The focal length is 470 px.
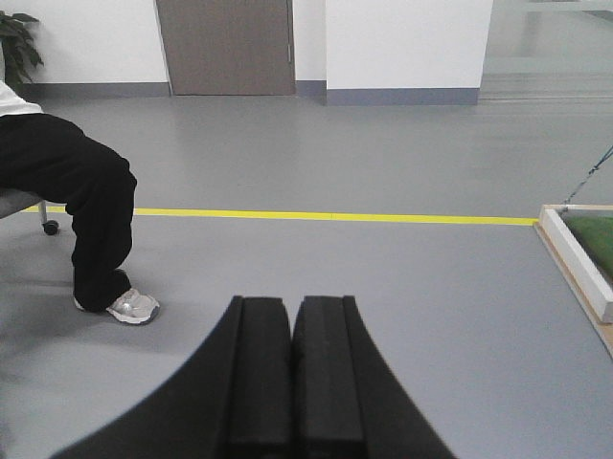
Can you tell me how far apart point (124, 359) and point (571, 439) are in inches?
43.22

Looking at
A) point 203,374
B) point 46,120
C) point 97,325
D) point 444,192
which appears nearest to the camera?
point 203,374

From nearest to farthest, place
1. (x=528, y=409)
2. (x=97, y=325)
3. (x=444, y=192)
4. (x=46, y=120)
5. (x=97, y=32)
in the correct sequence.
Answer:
1. (x=528, y=409)
2. (x=46, y=120)
3. (x=97, y=325)
4. (x=444, y=192)
5. (x=97, y=32)

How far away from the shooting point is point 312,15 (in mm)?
3101

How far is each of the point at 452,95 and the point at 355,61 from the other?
641 mm

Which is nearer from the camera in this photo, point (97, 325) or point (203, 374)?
point (203, 374)

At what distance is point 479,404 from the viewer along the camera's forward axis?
1112 mm

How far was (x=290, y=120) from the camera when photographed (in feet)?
9.55

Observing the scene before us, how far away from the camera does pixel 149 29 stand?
3.30 meters

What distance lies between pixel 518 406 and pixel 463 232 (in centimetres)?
74.3

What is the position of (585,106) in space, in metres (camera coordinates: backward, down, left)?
(-2.807, -0.591, -1.702)

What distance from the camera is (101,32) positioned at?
3.36m

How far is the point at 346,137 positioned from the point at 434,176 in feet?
2.09

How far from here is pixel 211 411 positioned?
3.20 inches

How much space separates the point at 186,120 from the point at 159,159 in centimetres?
61.0

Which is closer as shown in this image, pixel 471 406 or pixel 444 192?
pixel 471 406

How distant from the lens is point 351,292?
1487 mm

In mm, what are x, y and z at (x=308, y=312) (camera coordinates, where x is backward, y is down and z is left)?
(-117, 26, -3)

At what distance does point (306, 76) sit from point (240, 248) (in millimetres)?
1907

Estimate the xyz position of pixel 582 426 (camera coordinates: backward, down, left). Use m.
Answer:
(-1.048, 0.487, -0.633)

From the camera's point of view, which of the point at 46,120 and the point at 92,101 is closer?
the point at 46,120

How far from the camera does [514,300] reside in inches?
55.70

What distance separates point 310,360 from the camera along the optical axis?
98 millimetres
